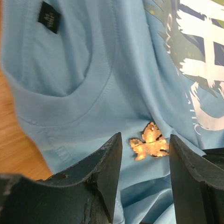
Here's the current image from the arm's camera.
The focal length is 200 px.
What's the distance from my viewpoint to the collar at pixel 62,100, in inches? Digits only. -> 7.0
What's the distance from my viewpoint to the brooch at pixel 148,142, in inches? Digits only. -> 8.3
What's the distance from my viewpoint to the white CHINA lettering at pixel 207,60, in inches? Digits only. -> 9.1
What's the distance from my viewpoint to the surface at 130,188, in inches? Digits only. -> 8.6
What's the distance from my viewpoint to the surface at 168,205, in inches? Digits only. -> 8.9
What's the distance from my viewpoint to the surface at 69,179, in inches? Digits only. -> 2.8
